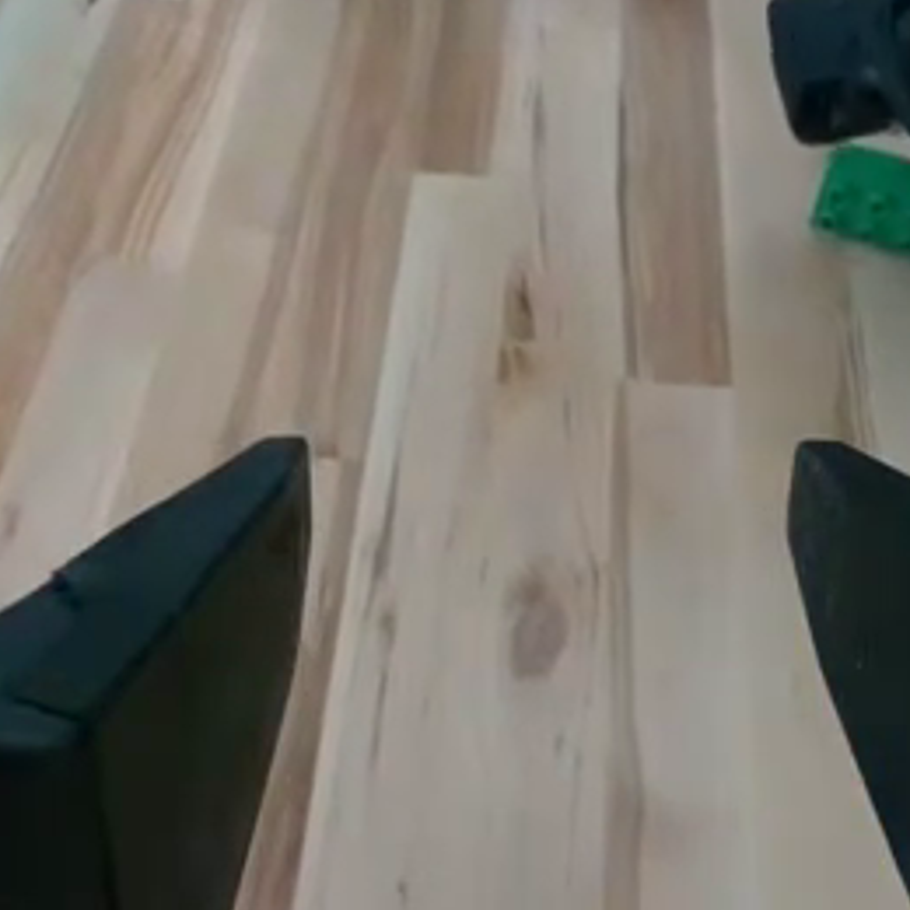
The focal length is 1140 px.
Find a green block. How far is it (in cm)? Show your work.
Position in the image: (873, 187)
Edges: (874, 244), (899, 160)
Apparent size = sqrt((899 - 874)**2 + (244 - 160)**2) = 88 px
Physical size ~ 3.5 cm
Depth = focal length * physical size / apparent size = 1140 * 3.5 / 88 = 45.3 cm
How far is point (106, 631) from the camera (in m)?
0.067
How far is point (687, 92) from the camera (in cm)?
52.2
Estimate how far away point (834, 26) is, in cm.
36.5
